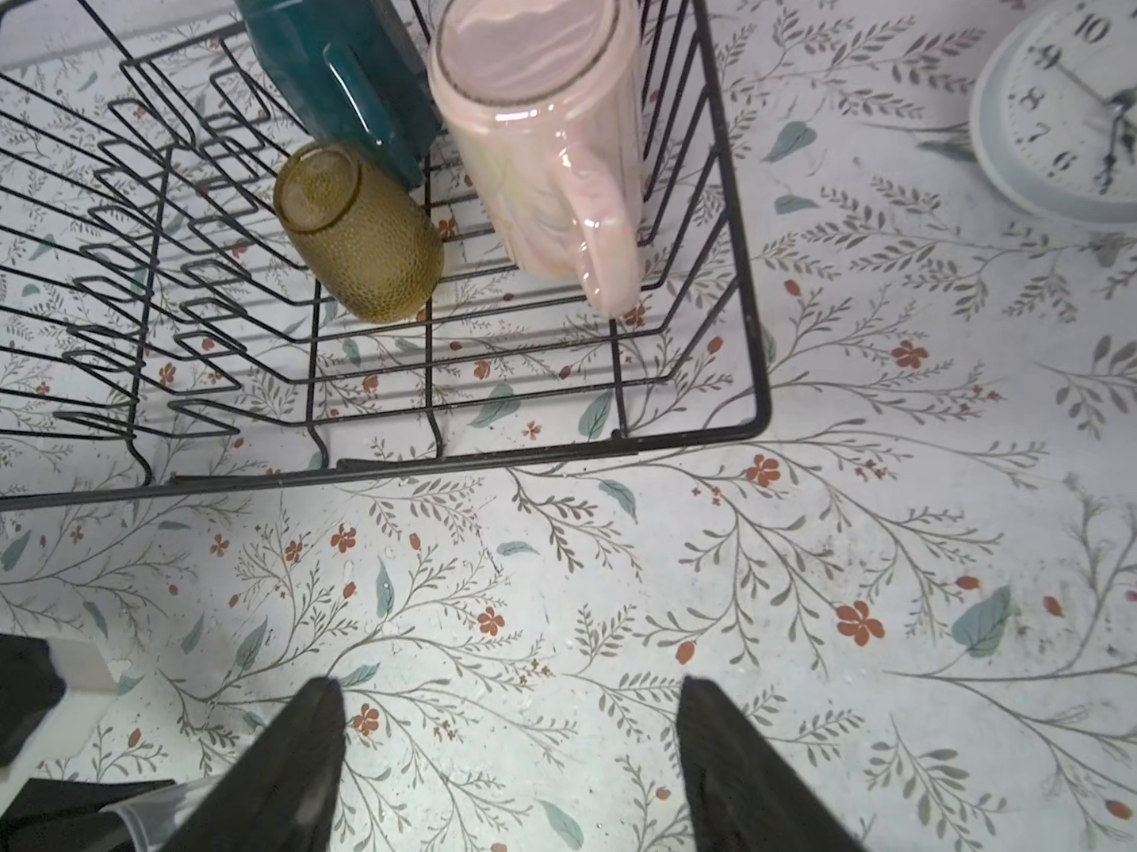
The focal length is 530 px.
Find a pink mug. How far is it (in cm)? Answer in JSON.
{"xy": [535, 44], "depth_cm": 20.1}
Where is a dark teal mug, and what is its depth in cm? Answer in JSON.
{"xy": [334, 47], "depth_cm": 27.0}
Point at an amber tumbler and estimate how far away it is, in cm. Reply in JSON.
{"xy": [361, 232], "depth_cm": 26.9}
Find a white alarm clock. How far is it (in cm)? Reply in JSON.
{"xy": [1127, 90], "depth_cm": 21.2}
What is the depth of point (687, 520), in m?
0.281
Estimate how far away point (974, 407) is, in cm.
25.8
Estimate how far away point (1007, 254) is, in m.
0.269
